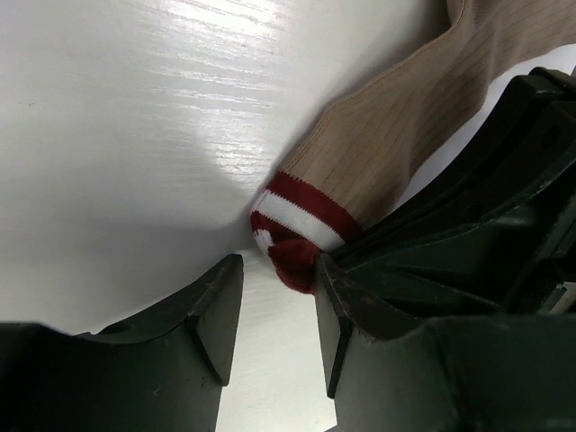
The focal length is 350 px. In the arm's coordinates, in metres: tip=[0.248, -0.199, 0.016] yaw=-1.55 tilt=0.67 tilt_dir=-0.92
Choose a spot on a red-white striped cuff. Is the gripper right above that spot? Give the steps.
Red-white striped cuff: at (299, 224)
Spot straight below the gripper: (271, 254)
Gap right in the picture ≈ 0.014 m
Gap up in the picture ≈ 0.010 m
Picture right, in the arm's axes = (cos(yaw), sin(yaw)) = (cos(-1.55), sin(-1.55)) = (0.021, -1.000)
Picture up, in the arm's axes = (-sin(yaw), cos(yaw)) = (1.000, 0.021)
Move = gap right · picture right + gap up · picture up = 0.014 · (0.021, -1.000) + 0.010 · (1.000, 0.021) = (0.010, -0.014) m
Goal = tip + move = (0.248, -0.199) + (0.010, -0.014) = (0.258, -0.213) m
Length of the move = √(0.010² + (-0.014)²) = 0.017 m
Lined up (within 0.02 m)? 0.017 < 0.02, so yes
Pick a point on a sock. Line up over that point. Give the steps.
Sock: at (345, 175)
Spot straight below the gripper: (271, 254)
Gap right in the picture ≈ 0.039 m
Gap up in the picture ≈ 0.027 m
Picture right, in the arm's axes = (cos(yaw), sin(yaw)) = (cos(-1.55), sin(-1.55)) = (0.021, -1.000)
Picture up, in the arm's axes = (-sin(yaw), cos(yaw)) = (1.000, 0.021)
Move = gap right · picture right + gap up · picture up = 0.039 · (0.021, -1.000) + 0.027 · (1.000, 0.021) = (0.028, -0.038) m
Goal = tip + move = (0.248, -0.199) + (0.028, -0.038) = (0.276, -0.237) m
Length of the move = √(0.028² + (-0.038)²) = 0.047 m
Lined up before the move (within 0.02 m)? 0.047 ≥ 0.02, so no
